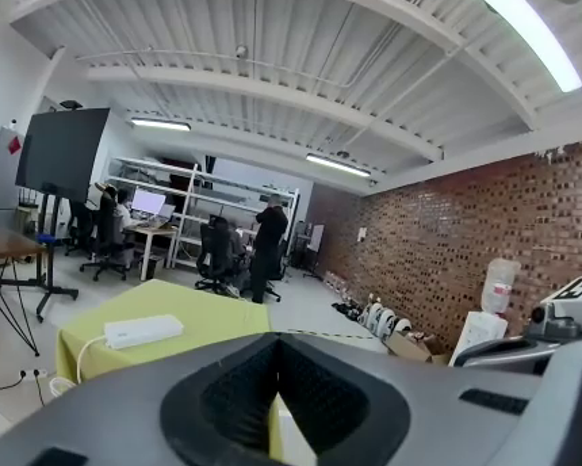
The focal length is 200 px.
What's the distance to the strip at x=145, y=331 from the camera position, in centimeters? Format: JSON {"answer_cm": 43.8}
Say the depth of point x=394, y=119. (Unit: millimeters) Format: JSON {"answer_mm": 2414}
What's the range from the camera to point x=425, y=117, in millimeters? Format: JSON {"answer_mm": 2129}
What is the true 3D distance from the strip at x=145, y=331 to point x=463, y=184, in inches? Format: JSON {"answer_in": 128.8}
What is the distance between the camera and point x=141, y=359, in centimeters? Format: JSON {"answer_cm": 36.5}
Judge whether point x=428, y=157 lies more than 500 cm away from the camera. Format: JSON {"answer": false}
